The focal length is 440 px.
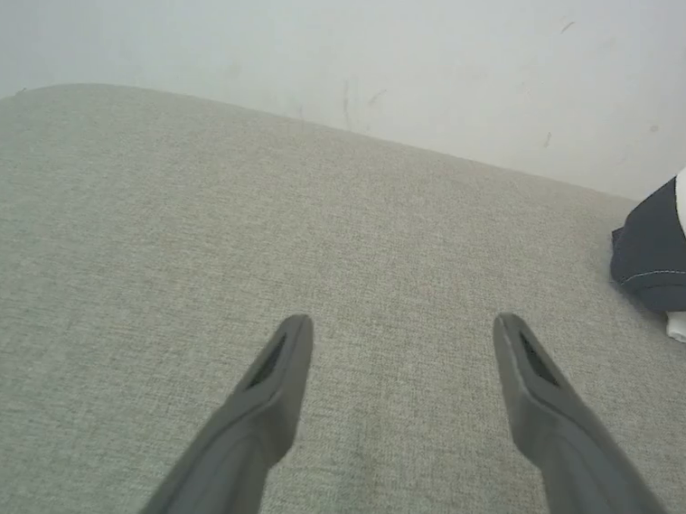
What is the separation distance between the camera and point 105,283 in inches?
8.65

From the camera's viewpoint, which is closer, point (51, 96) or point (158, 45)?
point (51, 96)

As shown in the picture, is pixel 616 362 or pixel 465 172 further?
pixel 465 172

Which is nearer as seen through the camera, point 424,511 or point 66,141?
point 424,511

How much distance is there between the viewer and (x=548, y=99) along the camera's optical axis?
0.51 m

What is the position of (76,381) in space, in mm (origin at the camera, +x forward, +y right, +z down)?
(181, -98, 47)

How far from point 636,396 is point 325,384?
143 mm

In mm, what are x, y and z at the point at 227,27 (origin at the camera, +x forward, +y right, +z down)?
(553, -135, -272)

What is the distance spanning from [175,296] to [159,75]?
0.49 metres

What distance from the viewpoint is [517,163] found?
56.8 centimetres

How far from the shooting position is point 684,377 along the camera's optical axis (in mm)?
196

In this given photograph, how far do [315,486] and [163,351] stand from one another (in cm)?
8.3

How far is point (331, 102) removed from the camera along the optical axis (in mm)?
579

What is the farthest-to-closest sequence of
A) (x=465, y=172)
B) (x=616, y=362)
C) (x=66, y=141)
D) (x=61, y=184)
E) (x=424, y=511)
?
(x=465, y=172)
(x=66, y=141)
(x=61, y=184)
(x=616, y=362)
(x=424, y=511)

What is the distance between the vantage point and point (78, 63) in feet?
2.04

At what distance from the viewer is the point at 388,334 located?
20.5 centimetres

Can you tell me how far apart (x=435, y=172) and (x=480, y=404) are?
22.4 centimetres

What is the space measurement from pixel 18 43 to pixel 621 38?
0.74 m

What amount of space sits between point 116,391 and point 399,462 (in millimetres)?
108

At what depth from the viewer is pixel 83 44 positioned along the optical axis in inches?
23.78

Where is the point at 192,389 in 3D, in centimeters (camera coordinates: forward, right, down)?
(18.0, -5.7, 5.1)

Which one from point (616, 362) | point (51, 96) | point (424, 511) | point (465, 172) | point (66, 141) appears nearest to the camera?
point (424, 511)

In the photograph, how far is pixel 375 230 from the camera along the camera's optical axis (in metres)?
0.27
